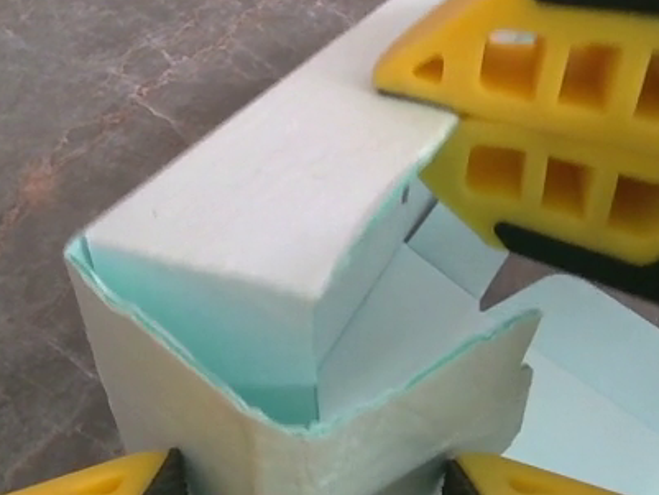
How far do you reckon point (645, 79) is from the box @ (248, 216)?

0.067 metres

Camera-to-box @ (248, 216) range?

0.089 metres

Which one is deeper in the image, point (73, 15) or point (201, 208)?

Point (73, 15)

